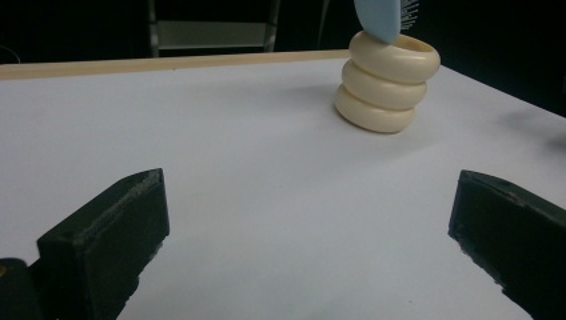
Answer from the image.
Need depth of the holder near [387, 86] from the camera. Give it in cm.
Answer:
Roughly 31.6cm.
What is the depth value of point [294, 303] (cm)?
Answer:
Roughly 17.4cm.
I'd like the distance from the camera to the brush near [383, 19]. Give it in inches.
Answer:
Roughly 10.9in.
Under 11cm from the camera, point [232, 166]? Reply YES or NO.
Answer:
NO.
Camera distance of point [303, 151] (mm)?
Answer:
Roughly 298mm.
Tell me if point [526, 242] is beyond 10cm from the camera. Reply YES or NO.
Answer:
NO.
